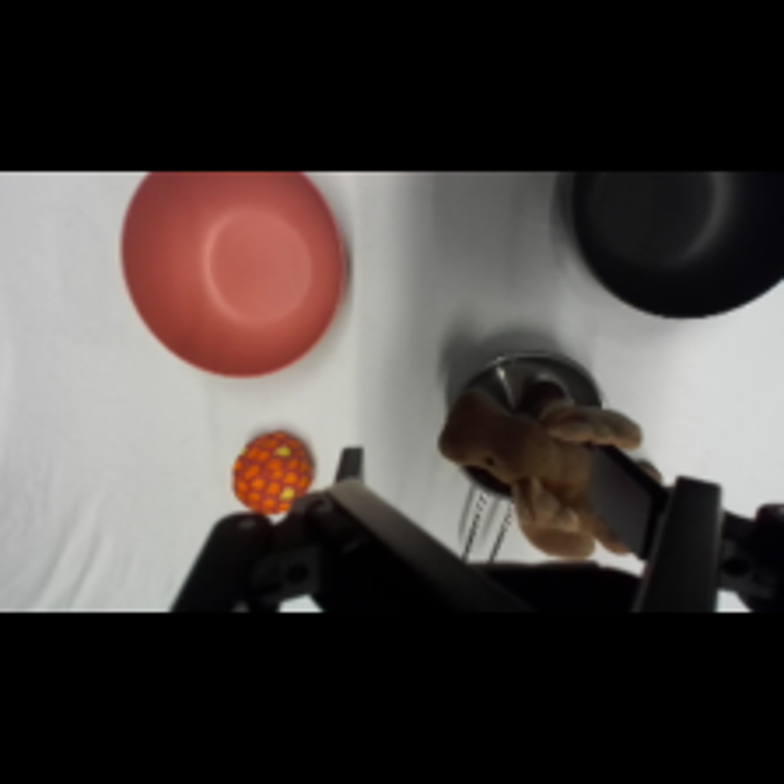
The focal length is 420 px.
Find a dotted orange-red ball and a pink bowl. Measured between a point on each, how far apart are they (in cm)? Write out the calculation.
Dotted orange-red ball: at (274, 474), depth ≈ 37.7 cm
Pink bowl: at (232, 267), depth ≈ 37.9 cm
Gap in the image plane ≈ 18.9 cm
Depth gap = 37.9 - 37.7 = 0.2 cm
Distance = √(gap in the image plane² + depth gap²) = √(18.9² + 0.2²) = 18.9 cm
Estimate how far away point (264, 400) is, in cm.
41.3
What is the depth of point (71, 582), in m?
0.479
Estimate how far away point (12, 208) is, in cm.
37.8
